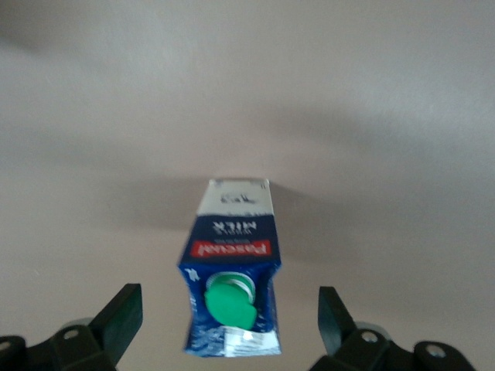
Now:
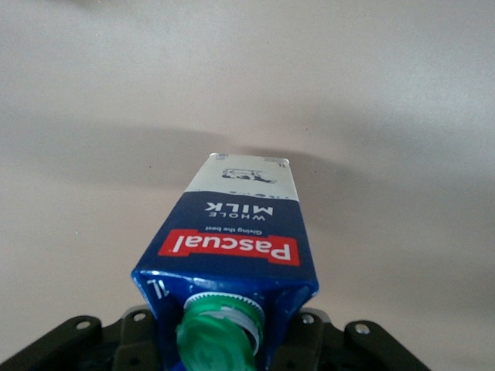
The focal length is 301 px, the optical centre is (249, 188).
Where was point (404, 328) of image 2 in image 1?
hidden
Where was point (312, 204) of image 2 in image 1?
hidden
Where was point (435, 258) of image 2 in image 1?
[402, 286]
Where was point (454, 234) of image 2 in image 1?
[419, 262]
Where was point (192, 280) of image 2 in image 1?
moved
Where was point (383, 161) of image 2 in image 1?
[342, 193]
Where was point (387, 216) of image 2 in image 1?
[351, 246]
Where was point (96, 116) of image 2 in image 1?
[50, 156]
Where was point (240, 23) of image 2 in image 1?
[189, 63]
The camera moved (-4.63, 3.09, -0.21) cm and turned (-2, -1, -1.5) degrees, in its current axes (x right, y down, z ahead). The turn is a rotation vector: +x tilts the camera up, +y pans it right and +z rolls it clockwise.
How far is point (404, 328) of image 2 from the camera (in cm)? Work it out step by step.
Same point in image 1: hidden, so can't triangulate
Depth by eye: about 49.0 cm
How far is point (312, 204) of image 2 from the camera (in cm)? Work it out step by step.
Same point in image 1: hidden, so can't triangulate
Depth by eye: about 40.9 cm
